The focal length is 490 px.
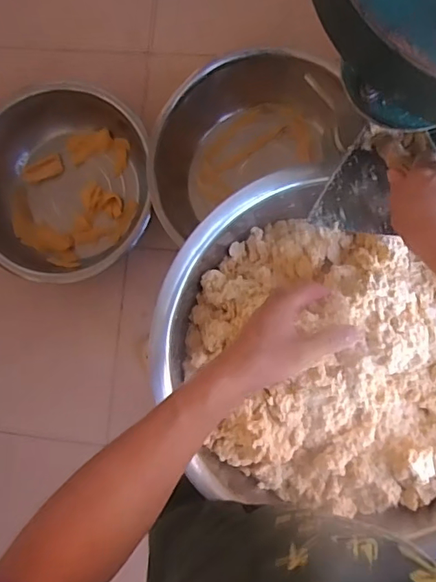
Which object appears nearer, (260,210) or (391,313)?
(391,313)

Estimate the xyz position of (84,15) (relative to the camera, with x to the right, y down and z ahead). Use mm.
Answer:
(-420, -865, 1517)

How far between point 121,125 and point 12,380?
0.880 metres

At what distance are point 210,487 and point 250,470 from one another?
7.6cm

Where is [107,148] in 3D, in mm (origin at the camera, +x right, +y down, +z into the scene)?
(-325, -419, 1426)

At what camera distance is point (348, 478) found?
2.027 feet

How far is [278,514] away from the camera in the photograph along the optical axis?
1.551 ft

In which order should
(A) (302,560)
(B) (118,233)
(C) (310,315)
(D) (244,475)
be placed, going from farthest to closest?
(B) (118,233)
(D) (244,475)
(C) (310,315)
(A) (302,560)

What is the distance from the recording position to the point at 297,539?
0.404m

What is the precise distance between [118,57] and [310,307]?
133.7 centimetres

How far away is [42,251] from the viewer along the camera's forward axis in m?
1.397

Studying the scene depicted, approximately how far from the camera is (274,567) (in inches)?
14.50

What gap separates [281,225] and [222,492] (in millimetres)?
346

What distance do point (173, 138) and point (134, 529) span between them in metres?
1.094

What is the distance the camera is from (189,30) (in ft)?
4.889

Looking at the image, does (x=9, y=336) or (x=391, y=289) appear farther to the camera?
(x=9, y=336)

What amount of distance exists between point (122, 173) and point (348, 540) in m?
1.250

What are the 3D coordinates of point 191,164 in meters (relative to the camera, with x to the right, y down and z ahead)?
(-0.078, -0.360, 1.398)

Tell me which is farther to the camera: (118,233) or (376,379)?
(118,233)

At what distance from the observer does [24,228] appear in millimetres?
1445

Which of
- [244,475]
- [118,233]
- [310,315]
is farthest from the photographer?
[118,233]

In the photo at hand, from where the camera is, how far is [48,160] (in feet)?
4.625

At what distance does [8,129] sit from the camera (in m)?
1.319
